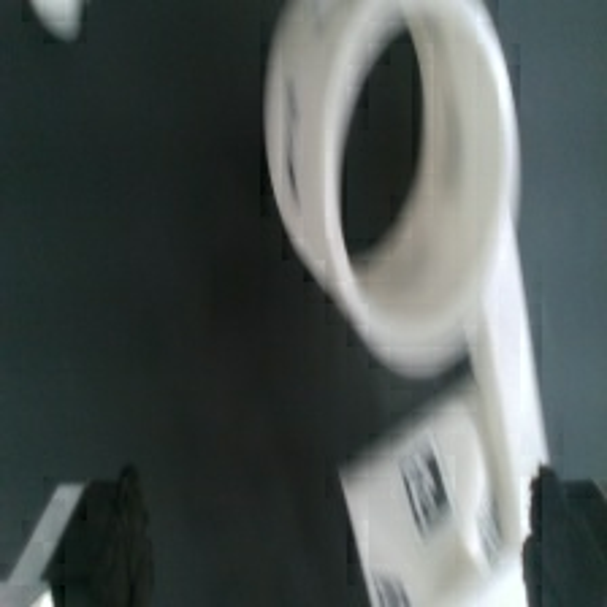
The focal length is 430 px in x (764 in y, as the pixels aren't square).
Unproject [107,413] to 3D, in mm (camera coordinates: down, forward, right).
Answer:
(35, 232, -108)

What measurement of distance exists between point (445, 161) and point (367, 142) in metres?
0.049

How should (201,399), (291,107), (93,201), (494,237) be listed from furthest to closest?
1. (201,399)
2. (93,201)
3. (291,107)
4. (494,237)

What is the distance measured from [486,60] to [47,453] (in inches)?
9.26

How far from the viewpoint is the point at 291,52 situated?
0.192 m

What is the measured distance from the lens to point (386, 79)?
0.224m

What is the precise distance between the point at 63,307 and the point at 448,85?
193 millimetres

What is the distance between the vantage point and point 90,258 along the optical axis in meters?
0.219

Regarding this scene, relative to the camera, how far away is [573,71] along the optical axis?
0.237 metres

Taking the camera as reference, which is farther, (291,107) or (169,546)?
(169,546)

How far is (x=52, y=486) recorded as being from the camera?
0.234 m

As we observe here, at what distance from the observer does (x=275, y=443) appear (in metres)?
0.247

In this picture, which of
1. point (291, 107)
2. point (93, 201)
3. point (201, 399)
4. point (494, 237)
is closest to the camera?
point (494, 237)

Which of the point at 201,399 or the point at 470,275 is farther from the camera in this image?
the point at 201,399

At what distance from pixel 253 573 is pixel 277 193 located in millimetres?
131

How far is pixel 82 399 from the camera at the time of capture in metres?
0.229

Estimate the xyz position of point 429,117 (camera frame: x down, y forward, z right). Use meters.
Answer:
(-0.055, 0.231, 0.066)

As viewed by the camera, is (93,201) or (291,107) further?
(93,201)

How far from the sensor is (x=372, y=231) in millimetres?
235

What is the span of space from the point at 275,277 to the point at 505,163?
12.6 cm

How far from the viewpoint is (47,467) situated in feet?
0.761

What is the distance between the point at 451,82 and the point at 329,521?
163 mm

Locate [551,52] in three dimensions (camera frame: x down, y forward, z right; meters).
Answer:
(-0.075, 0.234, 0.133)
